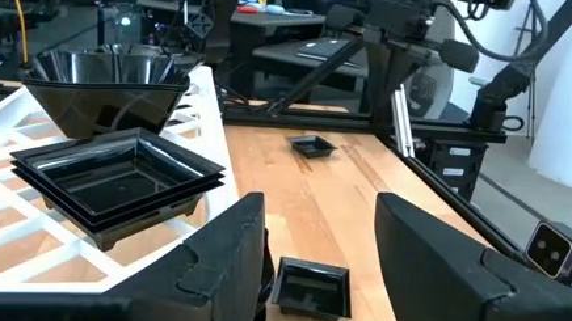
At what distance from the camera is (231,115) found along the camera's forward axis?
0.755 metres

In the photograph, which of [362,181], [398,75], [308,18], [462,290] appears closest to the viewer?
[462,290]

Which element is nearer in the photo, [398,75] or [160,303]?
[160,303]

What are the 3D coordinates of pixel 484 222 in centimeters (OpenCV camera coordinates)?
(25.0, 7.7, 54.0)

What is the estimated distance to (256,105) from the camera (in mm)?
798

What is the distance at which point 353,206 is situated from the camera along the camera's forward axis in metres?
0.531

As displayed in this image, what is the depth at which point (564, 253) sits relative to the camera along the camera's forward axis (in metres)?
0.409

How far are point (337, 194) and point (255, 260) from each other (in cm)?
47.6

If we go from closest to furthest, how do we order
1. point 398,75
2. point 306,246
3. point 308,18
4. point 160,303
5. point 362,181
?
point 160,303 < point 306,246 < point 398,75 < point 362,181 < point 308,18

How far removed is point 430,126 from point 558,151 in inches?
96.32

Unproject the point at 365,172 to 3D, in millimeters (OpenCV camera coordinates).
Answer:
(119, 17, 644)

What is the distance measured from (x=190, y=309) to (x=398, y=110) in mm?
759

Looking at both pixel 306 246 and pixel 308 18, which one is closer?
pixel 306 246

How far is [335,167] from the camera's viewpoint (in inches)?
25.36

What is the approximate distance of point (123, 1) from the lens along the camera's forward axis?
135.99 inches

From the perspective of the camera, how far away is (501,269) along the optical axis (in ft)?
0.220

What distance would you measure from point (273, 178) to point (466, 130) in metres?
0.485

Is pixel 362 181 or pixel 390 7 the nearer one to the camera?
pixel 390 7

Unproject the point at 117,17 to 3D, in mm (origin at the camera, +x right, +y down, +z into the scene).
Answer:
(-1418, -1202, 3480)

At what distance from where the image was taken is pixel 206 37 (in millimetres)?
658

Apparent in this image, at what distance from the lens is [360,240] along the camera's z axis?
461 mm

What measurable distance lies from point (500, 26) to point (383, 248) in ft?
12.209

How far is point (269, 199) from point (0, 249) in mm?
275
